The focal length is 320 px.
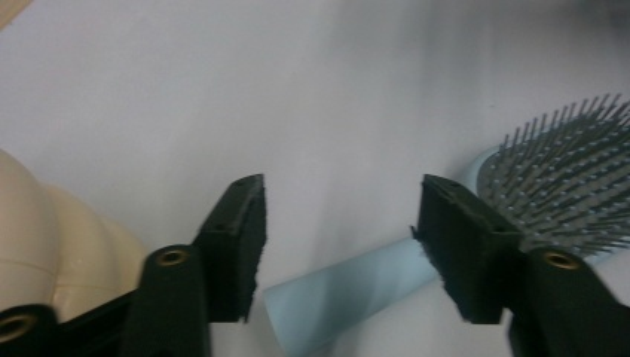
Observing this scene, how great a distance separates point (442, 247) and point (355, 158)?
10.9 cm

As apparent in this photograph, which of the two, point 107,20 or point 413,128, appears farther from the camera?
point 107,20

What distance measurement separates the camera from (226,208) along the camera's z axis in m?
0.082

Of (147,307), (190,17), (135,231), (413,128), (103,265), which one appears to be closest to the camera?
(147,307)

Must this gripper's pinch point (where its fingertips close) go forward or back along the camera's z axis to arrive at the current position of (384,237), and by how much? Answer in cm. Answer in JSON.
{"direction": "forward", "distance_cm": 5.5}

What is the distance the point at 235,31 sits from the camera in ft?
0.810

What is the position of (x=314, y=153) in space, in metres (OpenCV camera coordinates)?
(-0.001, -0.015, 0.194)

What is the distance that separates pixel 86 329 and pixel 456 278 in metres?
0.081

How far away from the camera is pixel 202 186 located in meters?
0.185

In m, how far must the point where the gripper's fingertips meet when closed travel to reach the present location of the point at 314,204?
0.066

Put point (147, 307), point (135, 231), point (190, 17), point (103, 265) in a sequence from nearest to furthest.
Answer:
point (147, 307)
point (103, 265)
point (135, 231)
point (190, 17)

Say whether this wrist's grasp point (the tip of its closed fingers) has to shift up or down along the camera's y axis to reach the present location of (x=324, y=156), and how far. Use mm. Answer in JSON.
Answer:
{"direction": "up", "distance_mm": 20}

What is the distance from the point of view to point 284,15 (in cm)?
25.3

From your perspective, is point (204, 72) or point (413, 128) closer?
point (413, 128)

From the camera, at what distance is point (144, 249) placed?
161 mm

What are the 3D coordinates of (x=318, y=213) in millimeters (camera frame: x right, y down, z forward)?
(2, 19, 176)

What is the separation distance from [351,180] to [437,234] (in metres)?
0.097

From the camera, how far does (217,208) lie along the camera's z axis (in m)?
0.082

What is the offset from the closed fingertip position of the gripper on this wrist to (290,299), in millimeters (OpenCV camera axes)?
(-19, 40, 14)

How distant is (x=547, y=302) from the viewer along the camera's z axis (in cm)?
5.6

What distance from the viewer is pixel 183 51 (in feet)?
0.786

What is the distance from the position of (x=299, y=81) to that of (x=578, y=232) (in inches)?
6.97

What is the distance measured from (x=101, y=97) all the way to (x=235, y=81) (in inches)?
3.65

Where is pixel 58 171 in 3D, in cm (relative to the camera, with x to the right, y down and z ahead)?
(-15.5, -0.4, 19.3)

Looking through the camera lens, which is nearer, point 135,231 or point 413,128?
point 135,231

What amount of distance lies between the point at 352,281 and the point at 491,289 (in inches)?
2.75

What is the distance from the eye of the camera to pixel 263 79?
8.78 inches
